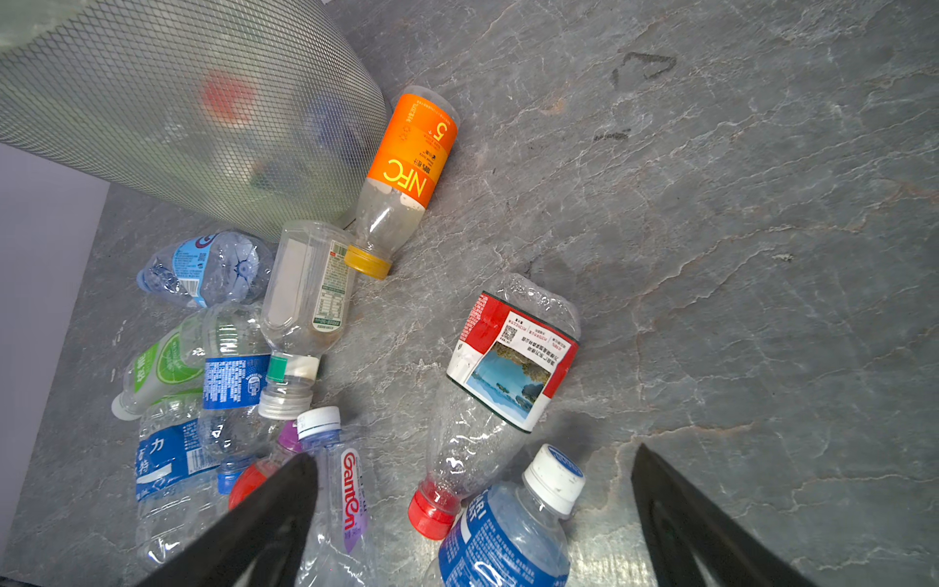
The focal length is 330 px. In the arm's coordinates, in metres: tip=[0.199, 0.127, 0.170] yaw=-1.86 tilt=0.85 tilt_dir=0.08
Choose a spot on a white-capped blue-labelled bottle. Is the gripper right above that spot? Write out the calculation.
White-capped blue-labelled bottle: pixel (503, 545)
Where the gripper would land: (556, 426)
Error right in the image ~ -0.023 m
Error up in the image ~ -0.051 m
Image right, in the arm's axes = (cos(yaw), sin(yaw)) = (cos(-1.86), sin(-1.86)) = (-0.285, -0.958)
Image up, in the arm's axes = (-sin(yaw), cos(yaw)) = (0.958, -0.285)
Move = error right * image right + error up * image up = -0.023 * (-0.285, -0.958) + (-0.051) * (0.958, -0.285) = (-0.042, 0.037) m
New position = tip + move = (0.199, 0.127) + (-0.042, 0.037) = (0.157, 0.164) m
Length of the move = sqrt((-0.042)**2 + 0.037**2) = 0.056 m
Lined up (within 0.02 m)? 0.056 >= 0.02, so no
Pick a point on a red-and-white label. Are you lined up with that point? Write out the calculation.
Red-and-white label: pixel (513, 355)
Where the gripper would land: (556, 426)
Error right in the image ~ -0.018 m
Error up in the image ~ 0.044 m
Image right, in the arm's axes = (cos(yaw), sin(yaw)) = (cos(-1.86), sin(-1.86)) = (-0.285, -0.958)
Image up, in the arm's axes = (-sin(yaw), cos(yaw)) = (0.958, -0.285)
Move = error right * image right + error up * image up = -0.018 * (-0.285, -0.958) + 0.044 * (0.958, -0.285) = (0.047, 0.005) m
New position = tip + move = (0.199, 0.127) + (0.047, 0.005) = (0.246, 0.132) m
Length of the move = sqrt(0.047**2 + 0.005**2) = 0.047 m
Lined up (within 0.02 m)? 0.047 >= 0.02, so no
